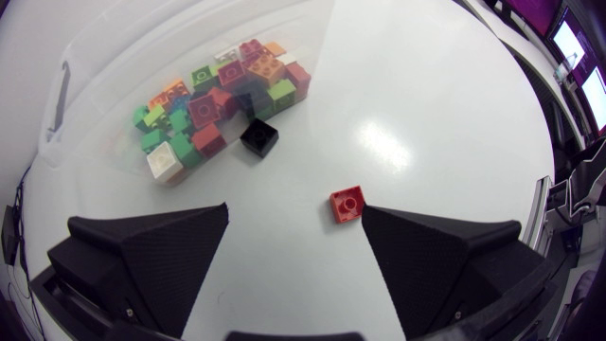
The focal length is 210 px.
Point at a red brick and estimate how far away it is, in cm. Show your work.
Location: (347, 205)
Edge pixels: (331, 210), (364, 199)
Apparent size = √((364 - 331)² + (210 - 199)²) = 35 px
Actual size ≈ 3.6 cm
Depth = focal length × actual size / apparent size = 210 × 3.6 / 35 = 21.6 cm
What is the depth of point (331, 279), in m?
0.20
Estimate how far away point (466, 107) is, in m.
0.28
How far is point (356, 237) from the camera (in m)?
0.21
